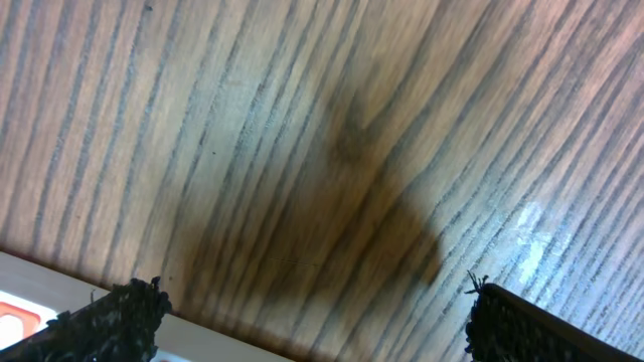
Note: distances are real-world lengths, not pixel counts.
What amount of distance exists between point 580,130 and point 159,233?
144 millimetres

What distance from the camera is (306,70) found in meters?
0.103

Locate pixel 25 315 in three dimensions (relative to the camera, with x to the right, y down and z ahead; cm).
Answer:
(-9.2, 4.3, 10.2)

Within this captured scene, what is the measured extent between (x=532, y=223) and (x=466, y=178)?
28 mm

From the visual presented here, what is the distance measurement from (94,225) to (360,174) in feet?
0.316

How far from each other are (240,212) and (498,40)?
9.9 centimetres

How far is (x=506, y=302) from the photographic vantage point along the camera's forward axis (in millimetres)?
81

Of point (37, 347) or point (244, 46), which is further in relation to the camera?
point (244, 46)

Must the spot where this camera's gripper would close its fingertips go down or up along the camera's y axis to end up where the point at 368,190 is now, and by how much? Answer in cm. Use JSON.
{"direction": "up", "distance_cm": 3.1}

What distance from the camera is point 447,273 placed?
4.43 inches

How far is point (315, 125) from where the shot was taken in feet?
0.348

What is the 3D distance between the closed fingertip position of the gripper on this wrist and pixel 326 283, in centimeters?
2.1

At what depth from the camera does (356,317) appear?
117mm

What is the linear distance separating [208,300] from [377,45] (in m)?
0.105

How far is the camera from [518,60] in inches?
3.93

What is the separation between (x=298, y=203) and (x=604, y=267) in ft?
0.348

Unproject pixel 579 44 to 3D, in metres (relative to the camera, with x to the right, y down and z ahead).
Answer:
(0.079, -0.041, 0.098)

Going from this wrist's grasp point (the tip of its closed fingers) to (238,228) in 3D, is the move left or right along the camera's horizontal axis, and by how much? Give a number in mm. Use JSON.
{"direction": "left", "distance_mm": 28}

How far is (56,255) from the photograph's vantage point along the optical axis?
11.9cm

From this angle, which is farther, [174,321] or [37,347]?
[174,321]

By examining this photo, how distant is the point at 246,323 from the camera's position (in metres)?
0.120

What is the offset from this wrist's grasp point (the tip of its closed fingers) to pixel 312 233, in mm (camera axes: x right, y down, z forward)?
(-2, -16, 18)

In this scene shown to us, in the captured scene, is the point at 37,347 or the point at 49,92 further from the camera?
the point at 49,92

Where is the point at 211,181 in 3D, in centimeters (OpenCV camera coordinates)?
(-3.7, 0.1, 11.1)

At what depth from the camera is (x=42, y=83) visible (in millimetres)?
108
